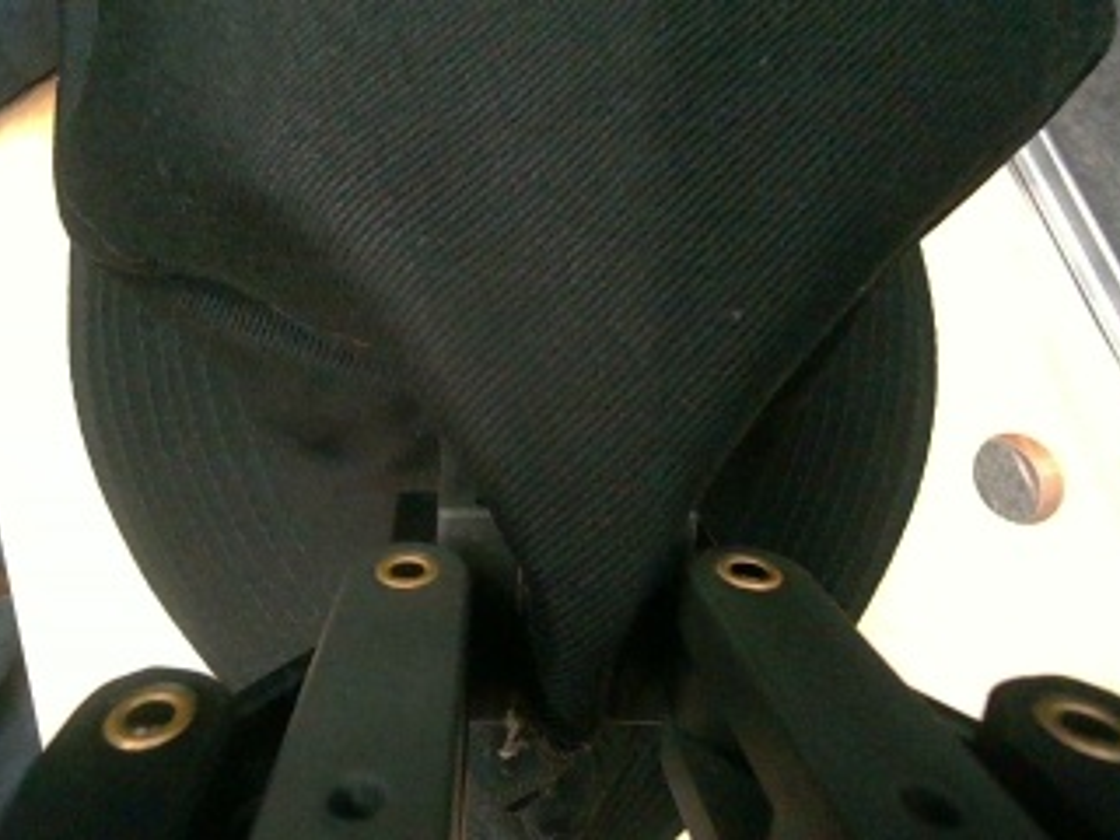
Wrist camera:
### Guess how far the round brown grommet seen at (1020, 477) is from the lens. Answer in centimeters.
40.8 cm

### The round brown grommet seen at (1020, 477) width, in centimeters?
4.8 cm

